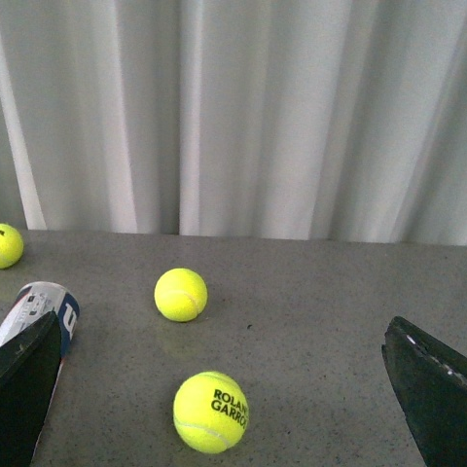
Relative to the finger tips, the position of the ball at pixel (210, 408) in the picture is lower.
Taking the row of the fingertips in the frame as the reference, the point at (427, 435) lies below it.
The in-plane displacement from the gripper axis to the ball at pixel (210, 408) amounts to 1 centimetre right and 22 centimetres down.
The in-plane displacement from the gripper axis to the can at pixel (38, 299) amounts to 17 centimetres left and 20 centimetres down.
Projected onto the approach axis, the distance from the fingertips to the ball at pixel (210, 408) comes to 13 centimetres.
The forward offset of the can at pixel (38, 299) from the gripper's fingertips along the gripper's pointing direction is 26 centimetres.
